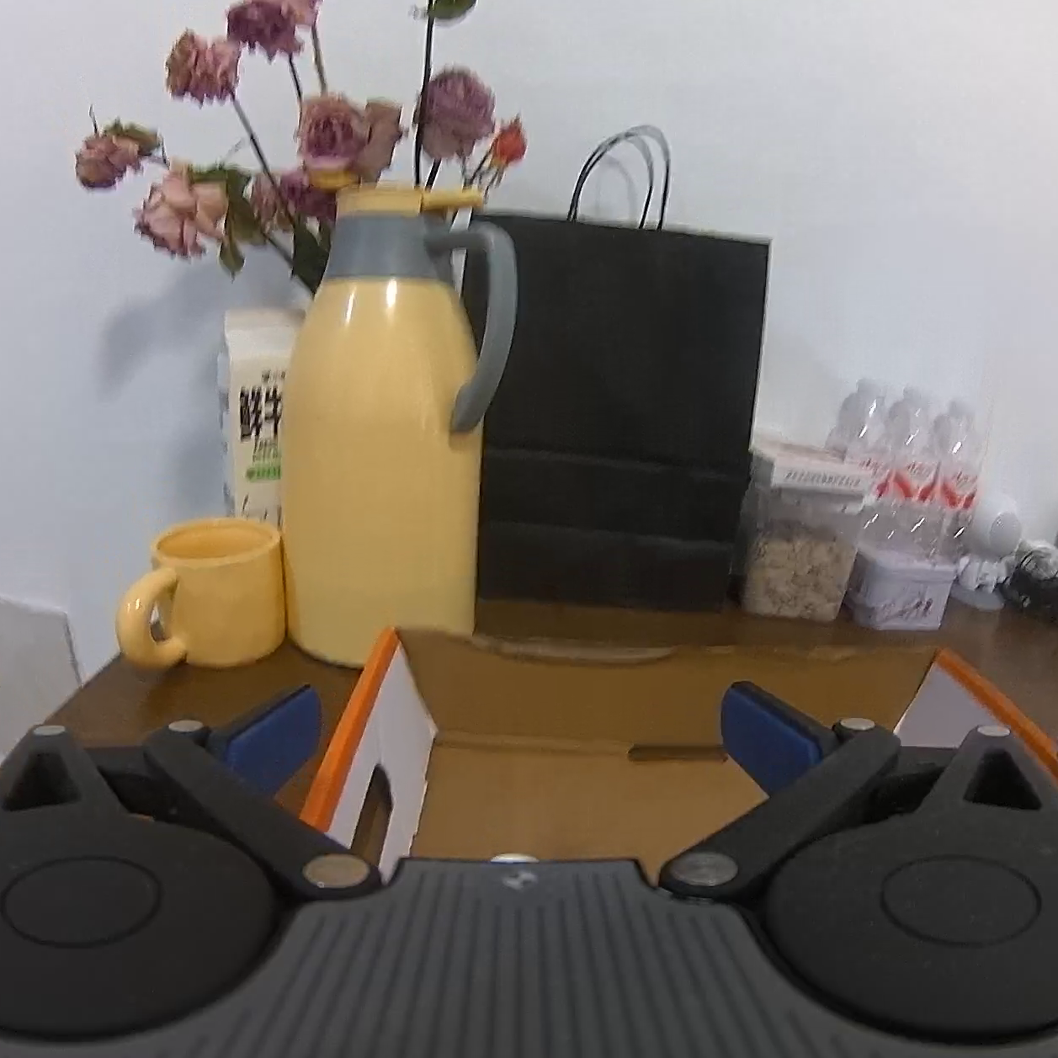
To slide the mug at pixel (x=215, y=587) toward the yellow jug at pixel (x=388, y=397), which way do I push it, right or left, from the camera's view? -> right
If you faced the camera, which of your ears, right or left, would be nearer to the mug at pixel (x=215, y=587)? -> right
